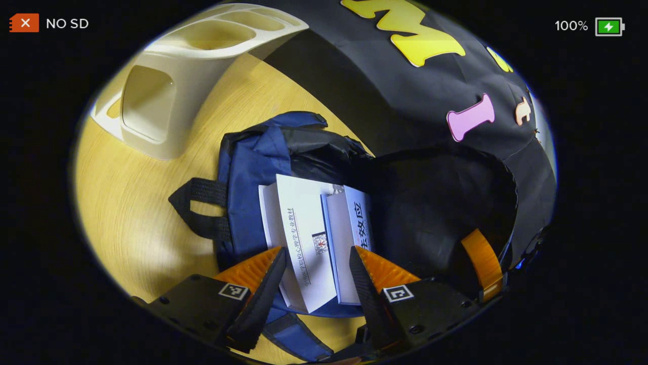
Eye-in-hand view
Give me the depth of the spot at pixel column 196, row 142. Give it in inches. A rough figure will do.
5 inches
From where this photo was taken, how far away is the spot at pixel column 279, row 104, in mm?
287 millimeters
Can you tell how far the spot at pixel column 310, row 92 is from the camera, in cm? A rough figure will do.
40 centimeters
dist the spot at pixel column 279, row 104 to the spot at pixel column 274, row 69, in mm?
165 millimeters
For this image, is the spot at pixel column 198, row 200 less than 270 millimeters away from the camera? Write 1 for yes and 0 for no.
1
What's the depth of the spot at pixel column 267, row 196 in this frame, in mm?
151 millimeters
